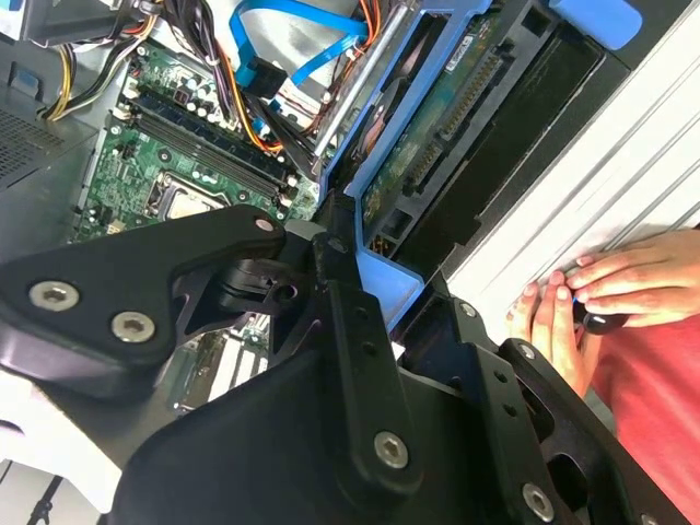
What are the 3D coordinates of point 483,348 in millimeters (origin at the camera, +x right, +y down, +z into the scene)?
(33, 22, 105)

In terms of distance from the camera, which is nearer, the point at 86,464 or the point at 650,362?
the point at 86,464

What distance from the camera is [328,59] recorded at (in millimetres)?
302

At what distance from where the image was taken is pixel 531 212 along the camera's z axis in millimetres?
440

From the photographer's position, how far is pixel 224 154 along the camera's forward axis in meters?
0.376

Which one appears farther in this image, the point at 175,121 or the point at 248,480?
the point at 175,121

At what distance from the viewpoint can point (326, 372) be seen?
82 millimetres

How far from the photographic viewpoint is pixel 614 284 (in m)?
0.424

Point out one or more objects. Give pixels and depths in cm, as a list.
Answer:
- ribbed table (614, 164): 41.2 cm

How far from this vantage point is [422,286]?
5.23 inches

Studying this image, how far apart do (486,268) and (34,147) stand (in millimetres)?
426

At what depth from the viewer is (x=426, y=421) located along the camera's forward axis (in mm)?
85

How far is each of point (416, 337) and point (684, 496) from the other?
589mm

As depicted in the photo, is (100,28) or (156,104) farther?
(156,104)

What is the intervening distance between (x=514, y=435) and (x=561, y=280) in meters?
0.433

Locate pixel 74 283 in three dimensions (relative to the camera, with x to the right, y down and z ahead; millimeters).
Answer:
(-45, 4, 71)

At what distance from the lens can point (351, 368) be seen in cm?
7.8
